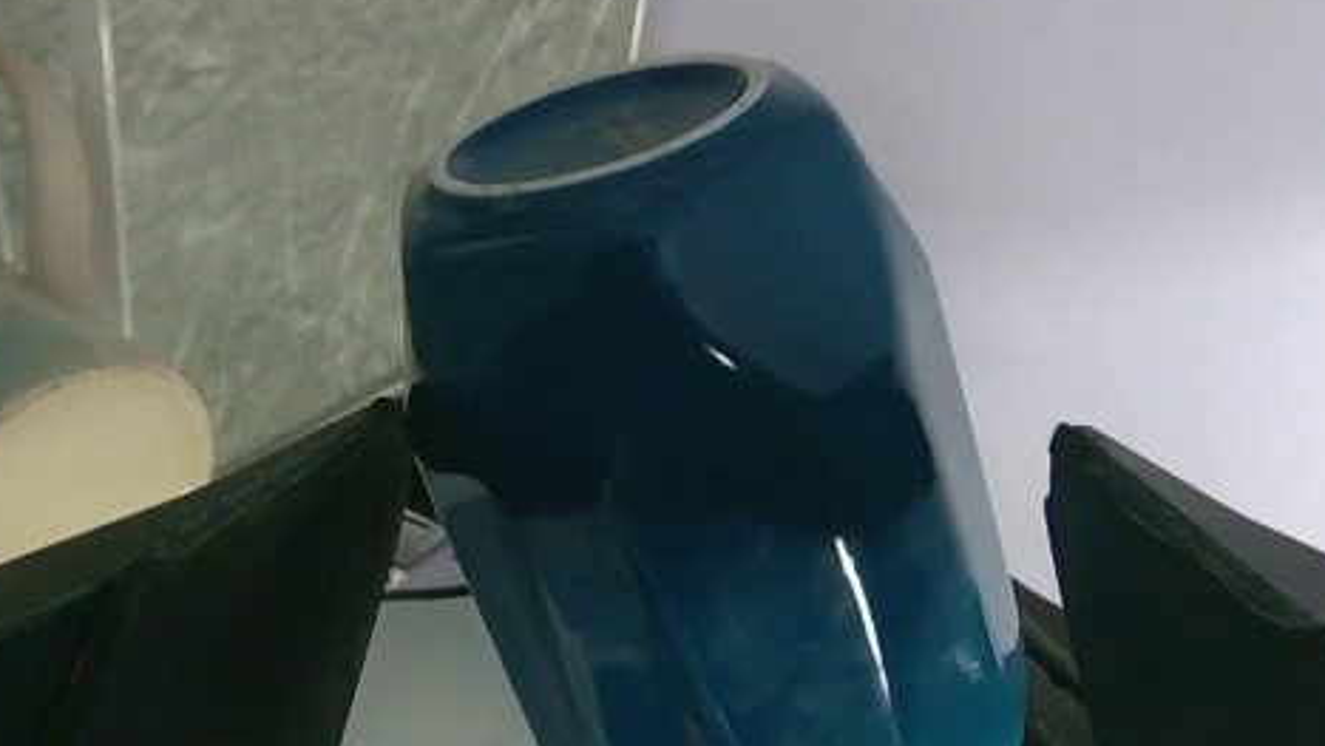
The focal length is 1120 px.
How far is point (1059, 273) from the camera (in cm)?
78.0
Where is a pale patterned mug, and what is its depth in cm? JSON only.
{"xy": [26, 426], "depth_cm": 22.1}
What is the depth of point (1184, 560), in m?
0.100
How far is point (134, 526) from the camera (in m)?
0.100
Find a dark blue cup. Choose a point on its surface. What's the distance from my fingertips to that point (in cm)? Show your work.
Where the fingertips would meet: pixel (726, 437), depth ≈ 14.9 cm
Dark blue cup: pixel (690, 424), depth ≈ 13.0 cm
Ahead = object depth − fingertip depth = 13.0 − 14.9 = -1.9 cm
Right of the fingertips ≈ -0.3 cm
Down from the fingertips ≈ -0.4 cm
Straight-line distance = √(ahead² + right² + down²) = √((-1.9)² + (-0.3)² + (-0.4)²) = 2.0 cm
